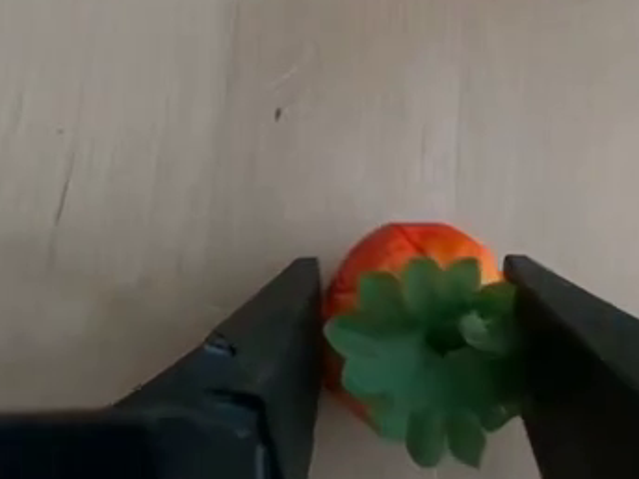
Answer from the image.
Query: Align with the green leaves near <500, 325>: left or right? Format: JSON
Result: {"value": "right"}
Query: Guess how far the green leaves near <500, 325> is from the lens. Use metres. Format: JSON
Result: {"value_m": 0.086}
